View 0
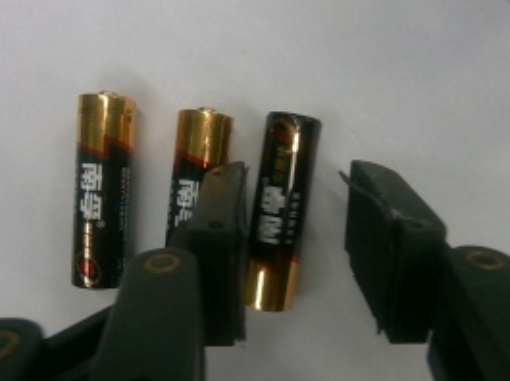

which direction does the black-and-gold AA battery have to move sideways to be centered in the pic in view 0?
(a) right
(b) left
(a) right
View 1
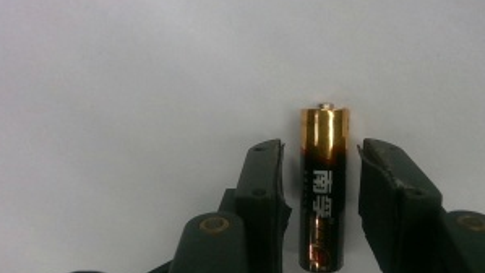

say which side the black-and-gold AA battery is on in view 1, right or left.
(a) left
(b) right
(b) right
